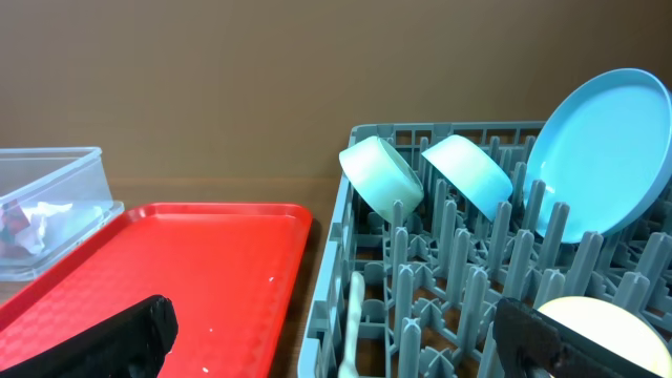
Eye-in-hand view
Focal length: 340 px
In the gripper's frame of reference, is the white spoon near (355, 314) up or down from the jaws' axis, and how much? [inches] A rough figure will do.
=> The TCP, moving up or down in the gripper's frame to center on the white spoon near (355, 314), needs to go 6 in down.
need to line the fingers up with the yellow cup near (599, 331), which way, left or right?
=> Looks like right.
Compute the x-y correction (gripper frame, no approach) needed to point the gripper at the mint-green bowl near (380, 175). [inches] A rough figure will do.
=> The sideways and vertical offset from the gripper's axis to the mint-green bowl near (380, 175) is 2 in to the right and 3 in down.
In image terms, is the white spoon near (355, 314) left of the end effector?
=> No
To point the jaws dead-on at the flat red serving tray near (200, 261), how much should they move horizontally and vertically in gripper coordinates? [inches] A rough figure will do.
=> It's 7 in to the left and 7 in down.
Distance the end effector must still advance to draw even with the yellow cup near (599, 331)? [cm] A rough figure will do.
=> Approximately 5 cm.
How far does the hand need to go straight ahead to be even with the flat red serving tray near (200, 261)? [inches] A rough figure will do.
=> About 11 in along the axis.
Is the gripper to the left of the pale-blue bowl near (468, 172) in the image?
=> Yes
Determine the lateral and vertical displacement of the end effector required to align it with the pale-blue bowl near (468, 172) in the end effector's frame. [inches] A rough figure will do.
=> In the gripper frame, pointing the fingers straight at the pale-blue bowl near (468, 172) calls for a shift of 6 in to the right and 3 in down.
